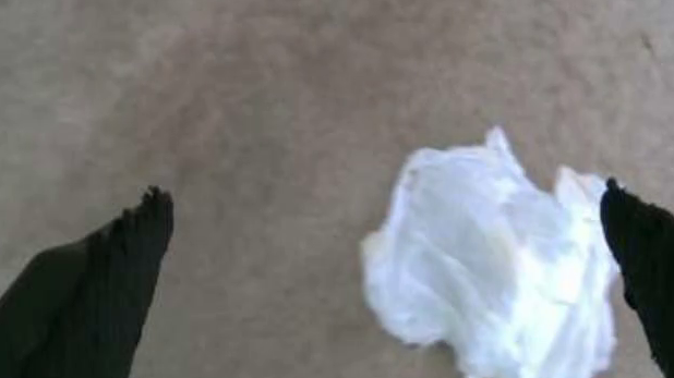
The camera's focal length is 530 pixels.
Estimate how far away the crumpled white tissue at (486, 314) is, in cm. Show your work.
Real size ≈ 8.3 cm
Edges: (390, 334), (612, 290)
Size in pixels = √((612 - 390)² + (334 - 290)²) = 226 px
Distance from the camera = focal length · real size / size in pixels = 530 · 8.3 / 226 = 19.5 cm
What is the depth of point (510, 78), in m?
0.233
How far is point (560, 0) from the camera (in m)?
0.242
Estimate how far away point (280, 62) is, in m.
0.243
